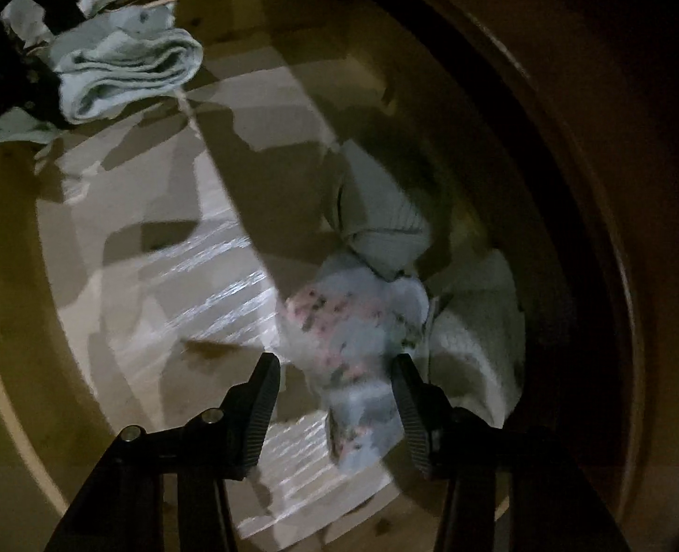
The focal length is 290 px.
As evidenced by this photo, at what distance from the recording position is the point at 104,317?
0.127 m

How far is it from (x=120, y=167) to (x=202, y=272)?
0.099 meters

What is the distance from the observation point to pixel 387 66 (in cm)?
19.1

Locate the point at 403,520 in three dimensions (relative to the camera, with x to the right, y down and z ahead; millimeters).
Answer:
(47, 172, 146)

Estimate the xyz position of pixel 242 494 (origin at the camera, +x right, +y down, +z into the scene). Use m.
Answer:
(-0.060, 0.134, 0.133)

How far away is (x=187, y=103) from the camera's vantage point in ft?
0.520

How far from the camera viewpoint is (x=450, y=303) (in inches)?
7.45

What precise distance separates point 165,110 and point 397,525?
335mm

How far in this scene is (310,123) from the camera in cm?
19.0

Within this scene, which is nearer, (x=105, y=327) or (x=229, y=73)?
(x=105, y=327)

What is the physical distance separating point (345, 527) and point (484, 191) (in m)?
0.264

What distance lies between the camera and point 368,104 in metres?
0.209

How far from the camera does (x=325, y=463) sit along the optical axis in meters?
0.152

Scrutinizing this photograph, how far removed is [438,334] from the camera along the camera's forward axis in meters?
0.176

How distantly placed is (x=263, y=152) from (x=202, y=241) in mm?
71

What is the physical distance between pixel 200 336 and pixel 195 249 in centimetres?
5.0

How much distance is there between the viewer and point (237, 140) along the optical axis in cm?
17.0

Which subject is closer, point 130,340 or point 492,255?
point 130,340

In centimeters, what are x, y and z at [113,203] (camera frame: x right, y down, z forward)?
(-14.3, -4.7, 13.8)

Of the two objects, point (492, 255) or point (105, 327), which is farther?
point (492, 255)

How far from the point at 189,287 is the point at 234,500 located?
13.5 centimetres
